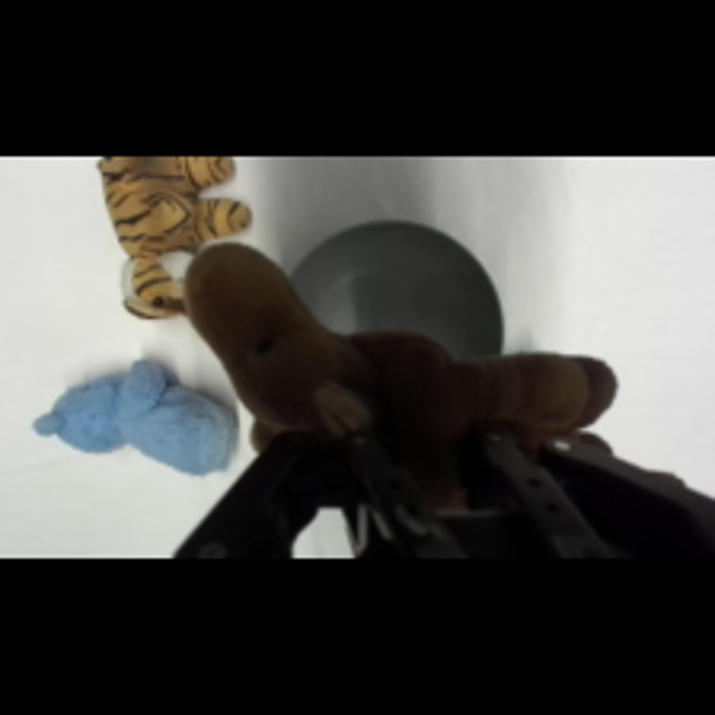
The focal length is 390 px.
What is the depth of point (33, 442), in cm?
35.4
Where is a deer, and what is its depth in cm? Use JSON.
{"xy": [368, 384], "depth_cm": 13.8}
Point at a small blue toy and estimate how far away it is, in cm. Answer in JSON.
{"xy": [151, 422], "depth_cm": 29.4}
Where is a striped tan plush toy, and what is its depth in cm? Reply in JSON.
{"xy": [167, 215], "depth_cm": 26.6}
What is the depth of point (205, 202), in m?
0.300
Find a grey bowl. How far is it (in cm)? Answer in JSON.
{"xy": [419, 288], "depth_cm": 33.0}
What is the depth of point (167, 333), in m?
0.339
